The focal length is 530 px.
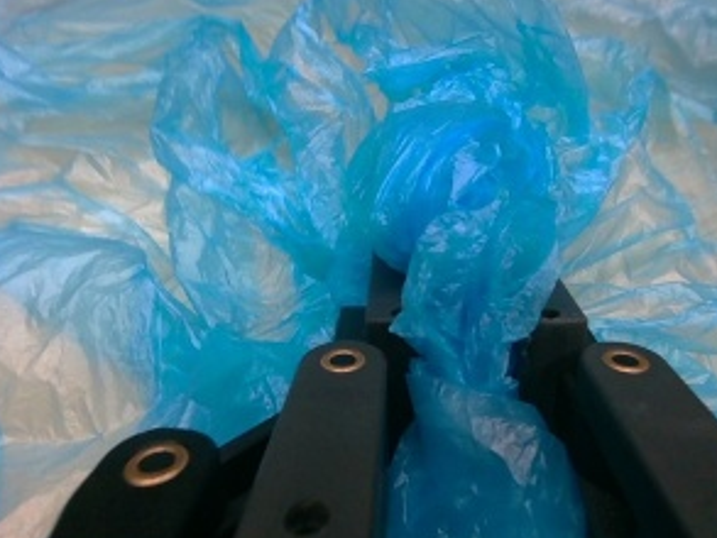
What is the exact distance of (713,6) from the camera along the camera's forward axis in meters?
0.179

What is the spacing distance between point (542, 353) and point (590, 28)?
0.154 m

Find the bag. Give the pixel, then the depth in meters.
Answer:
(466, 174), 0.092 meters

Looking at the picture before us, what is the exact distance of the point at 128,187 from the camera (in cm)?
16.8

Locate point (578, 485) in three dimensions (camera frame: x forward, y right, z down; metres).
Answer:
(0.073, 0.032, 0.031)

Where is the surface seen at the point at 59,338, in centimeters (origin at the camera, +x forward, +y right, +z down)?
(13.5, -7.2, 1.7)

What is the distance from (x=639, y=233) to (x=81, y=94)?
18.0 centimetres

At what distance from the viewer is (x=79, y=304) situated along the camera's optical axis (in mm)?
140

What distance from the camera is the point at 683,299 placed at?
134mm

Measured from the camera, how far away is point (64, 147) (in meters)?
0.175

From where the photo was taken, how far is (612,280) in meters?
0.141

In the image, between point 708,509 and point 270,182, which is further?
point 270,182

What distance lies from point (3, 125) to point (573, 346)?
7.26 inches

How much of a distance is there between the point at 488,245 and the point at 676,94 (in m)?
0.139

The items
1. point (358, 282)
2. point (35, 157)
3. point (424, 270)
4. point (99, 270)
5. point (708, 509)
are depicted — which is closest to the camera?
point (708, 509)

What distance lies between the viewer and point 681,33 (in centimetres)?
18.0

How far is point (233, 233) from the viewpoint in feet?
0.471

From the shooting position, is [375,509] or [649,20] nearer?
[375,509]
